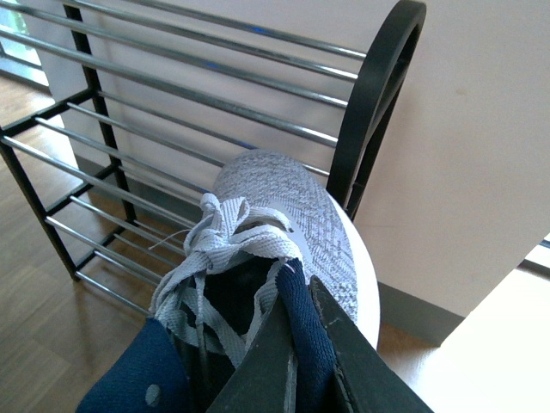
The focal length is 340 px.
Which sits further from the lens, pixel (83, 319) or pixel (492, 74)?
Pixel (83, 319)
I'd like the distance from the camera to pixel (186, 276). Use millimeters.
108 millimeters
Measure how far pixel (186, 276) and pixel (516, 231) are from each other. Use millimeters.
509 millimeters
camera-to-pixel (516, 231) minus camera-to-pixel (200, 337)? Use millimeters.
357 millimeters
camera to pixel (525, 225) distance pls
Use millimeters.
458 millimeters
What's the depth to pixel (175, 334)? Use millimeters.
108 millimeters
